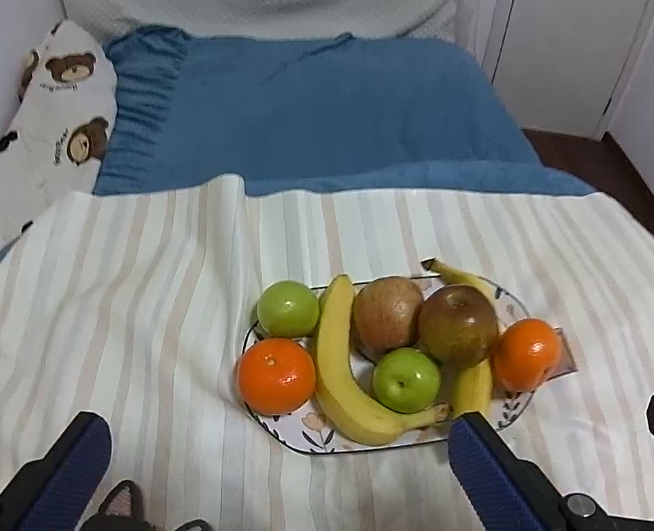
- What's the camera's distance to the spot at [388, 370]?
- 316mm from the camera.
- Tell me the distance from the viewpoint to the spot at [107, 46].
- The depth is 1272mm.
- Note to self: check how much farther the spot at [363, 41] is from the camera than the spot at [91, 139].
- The spot at [363, 41] is farther by 422mm.
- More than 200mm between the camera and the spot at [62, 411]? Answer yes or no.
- yes
